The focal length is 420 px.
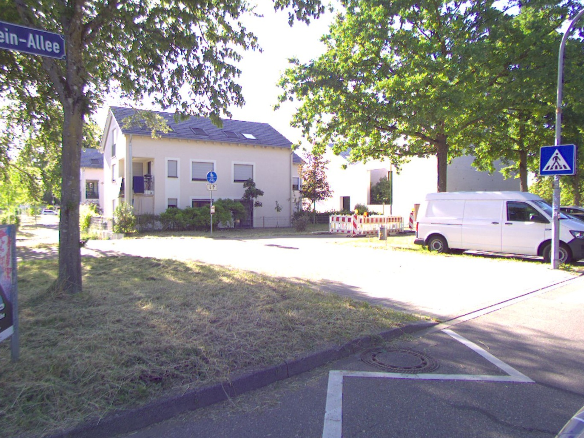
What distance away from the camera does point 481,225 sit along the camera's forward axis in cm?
1408

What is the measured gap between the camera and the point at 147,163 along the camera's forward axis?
3294cm

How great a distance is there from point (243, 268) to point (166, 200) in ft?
75.4

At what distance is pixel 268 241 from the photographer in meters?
17.9

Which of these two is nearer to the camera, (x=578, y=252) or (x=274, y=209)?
(x=578, y=252)

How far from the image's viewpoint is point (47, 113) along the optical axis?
16408 mm

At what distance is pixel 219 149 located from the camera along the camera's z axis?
33.8 meters

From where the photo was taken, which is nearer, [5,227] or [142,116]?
[5,227]

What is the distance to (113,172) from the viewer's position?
34361 mm

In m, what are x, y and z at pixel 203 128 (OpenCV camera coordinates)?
(-7.40, -7.28, 34.58)

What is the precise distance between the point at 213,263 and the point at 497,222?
8.89m

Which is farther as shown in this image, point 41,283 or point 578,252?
point 578,252

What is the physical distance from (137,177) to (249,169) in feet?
31.3

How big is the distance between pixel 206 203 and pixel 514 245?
80.7 ft

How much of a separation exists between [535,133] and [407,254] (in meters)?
19.0

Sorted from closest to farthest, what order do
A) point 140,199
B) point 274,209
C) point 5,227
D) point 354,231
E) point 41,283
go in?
point 5,227, point 41,283, point 354,231, point 140,199, point 274,209

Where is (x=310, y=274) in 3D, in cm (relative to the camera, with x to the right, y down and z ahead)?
(39, 121, 980)

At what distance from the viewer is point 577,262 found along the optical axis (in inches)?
496

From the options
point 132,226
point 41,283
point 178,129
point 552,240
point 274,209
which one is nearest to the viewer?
point 41,283

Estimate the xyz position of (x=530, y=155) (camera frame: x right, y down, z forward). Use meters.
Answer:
(17.09, -4.49, 32.47)

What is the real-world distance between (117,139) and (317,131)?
60.0ft

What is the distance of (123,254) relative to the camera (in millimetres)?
12481

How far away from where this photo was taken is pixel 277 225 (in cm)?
3453
